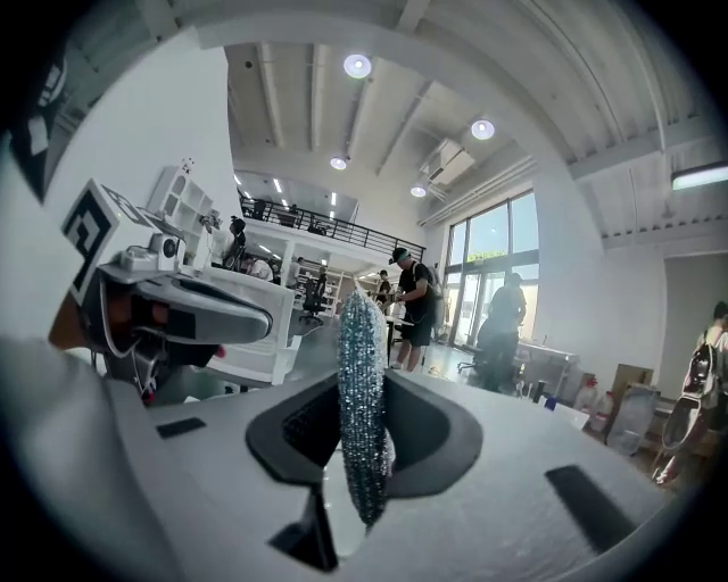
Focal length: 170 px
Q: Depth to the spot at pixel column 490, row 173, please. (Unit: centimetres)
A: Depth: 341.2 centimetres.
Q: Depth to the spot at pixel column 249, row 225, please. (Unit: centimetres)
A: Depth: 515.7 centimetres.
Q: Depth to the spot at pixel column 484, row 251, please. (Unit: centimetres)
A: Depth: 432.4 centimetres.
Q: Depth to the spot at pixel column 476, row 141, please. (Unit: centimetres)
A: Depth: 316.8 centimetres.
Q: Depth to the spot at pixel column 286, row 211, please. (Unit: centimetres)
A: Depth: 568.3 centimetres.
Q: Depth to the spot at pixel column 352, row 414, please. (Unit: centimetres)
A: Depth: 7.3 centimetres.
